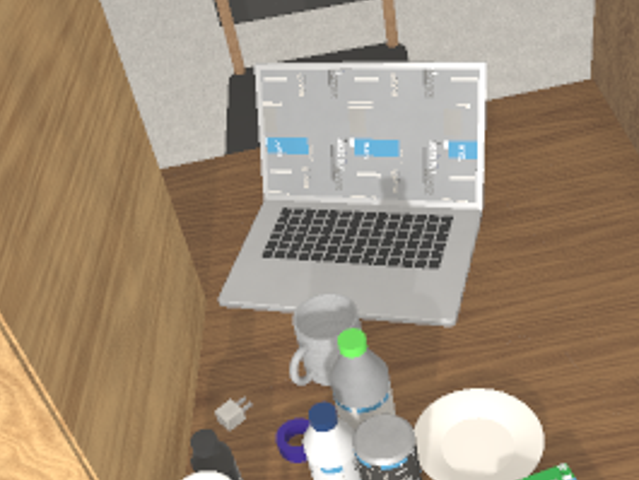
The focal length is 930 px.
1. Report the point-to-point distance between the mug at (321,324) and the plate at (478,440).
0.26 meters
2. what is distance of the plate at (478,440) to the camera
1.07 meters
3. The spot at pixel (290,432) and the spot at pixel (440,218): which of them is farther from the lens?
the spot at pixel (440,218)
